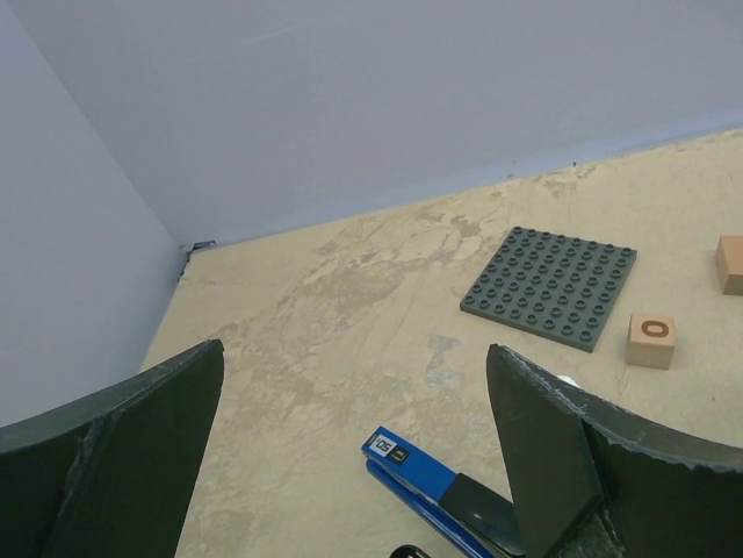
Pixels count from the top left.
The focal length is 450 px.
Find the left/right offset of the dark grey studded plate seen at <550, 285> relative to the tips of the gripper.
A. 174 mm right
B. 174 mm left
A
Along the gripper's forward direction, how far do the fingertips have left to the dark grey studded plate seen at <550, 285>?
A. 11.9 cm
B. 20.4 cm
B
